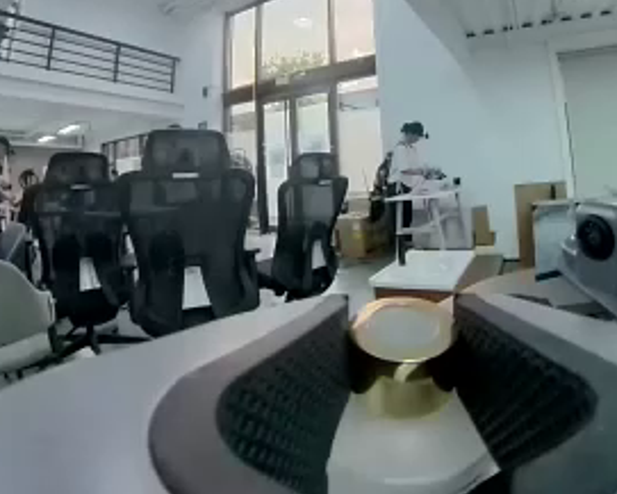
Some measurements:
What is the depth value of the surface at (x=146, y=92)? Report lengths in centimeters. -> That's 612.5 cm.
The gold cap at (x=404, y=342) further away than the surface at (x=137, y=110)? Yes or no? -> no
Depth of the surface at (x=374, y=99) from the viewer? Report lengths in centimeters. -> Roughly 462.0 cm from the viewpoint.
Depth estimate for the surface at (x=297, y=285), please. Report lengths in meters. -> The camera is 2.040 m from the surface at (x=297, y=285).
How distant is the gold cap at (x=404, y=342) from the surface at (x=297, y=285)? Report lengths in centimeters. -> It comes to 195.1 cm.
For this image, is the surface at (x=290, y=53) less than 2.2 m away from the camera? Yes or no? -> no
